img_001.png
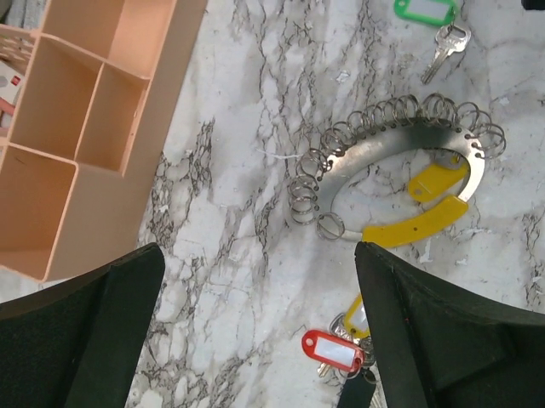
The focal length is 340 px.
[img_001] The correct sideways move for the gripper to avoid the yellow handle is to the left.
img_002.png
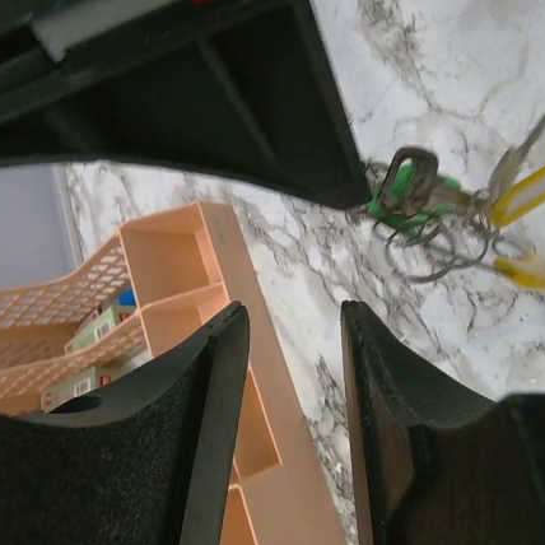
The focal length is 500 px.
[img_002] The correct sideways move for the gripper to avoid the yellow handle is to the left.
